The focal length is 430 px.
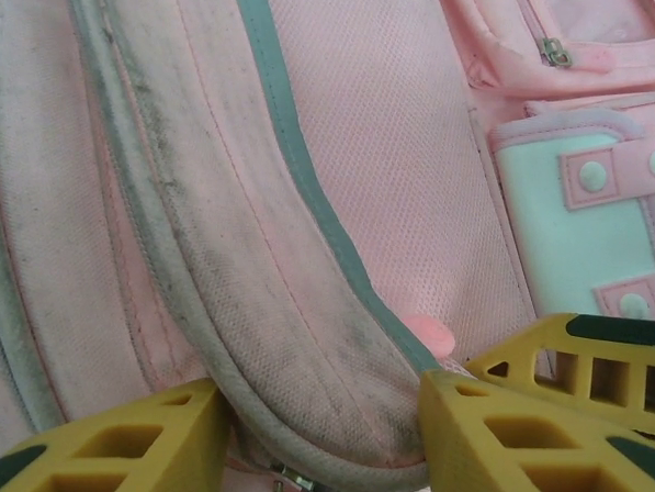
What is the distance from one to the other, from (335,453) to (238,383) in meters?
0.027

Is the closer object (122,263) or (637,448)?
(637,448)

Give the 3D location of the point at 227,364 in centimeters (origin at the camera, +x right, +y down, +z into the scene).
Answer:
(-2.1, 2.5, 9.0)

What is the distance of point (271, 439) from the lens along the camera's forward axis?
0.306 ft

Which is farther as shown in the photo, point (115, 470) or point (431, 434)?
point (431, 434)

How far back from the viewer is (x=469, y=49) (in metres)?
0.180

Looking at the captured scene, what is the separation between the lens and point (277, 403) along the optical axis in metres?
0.094

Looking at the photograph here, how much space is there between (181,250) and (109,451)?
37mm

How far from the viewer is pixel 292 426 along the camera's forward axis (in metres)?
0.096

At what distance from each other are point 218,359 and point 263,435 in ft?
0.066

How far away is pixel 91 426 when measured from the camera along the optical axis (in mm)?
71

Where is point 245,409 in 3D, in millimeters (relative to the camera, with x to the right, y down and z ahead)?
(-18, 36, 94)

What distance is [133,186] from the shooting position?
8.2 centimetres

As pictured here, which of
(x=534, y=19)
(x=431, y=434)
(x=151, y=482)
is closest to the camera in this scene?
(x=151, y=482)

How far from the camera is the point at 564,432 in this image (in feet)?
0.222

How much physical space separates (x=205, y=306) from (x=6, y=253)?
53mm

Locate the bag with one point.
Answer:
[386, 141]

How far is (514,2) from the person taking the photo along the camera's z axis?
0.622ft
